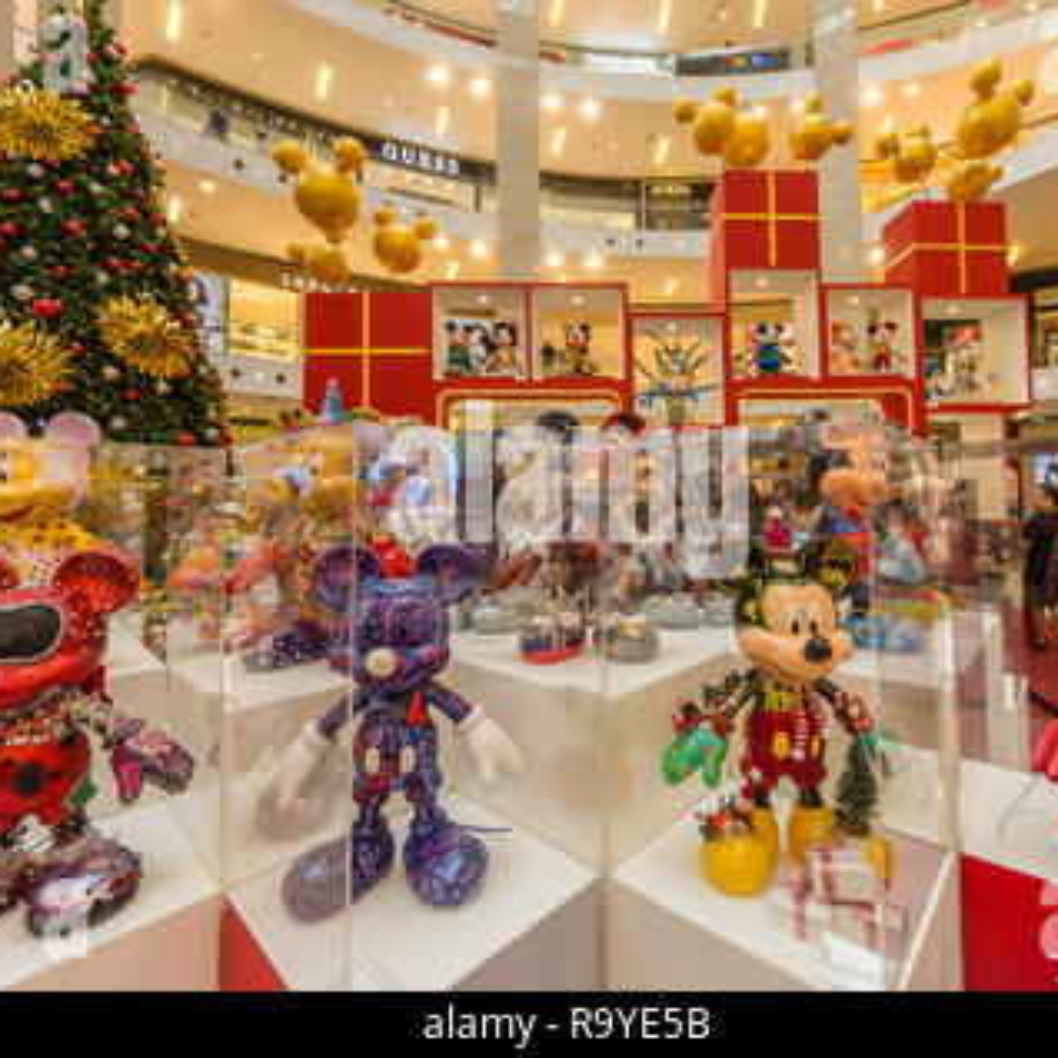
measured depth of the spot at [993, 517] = 119 cm
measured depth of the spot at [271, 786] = 96 cm
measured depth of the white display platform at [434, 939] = 94 cm
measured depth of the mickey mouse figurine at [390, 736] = 103 cm
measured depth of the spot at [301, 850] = 93 cm
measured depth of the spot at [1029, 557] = 118 cm
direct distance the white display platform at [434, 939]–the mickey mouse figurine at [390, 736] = 28 cm
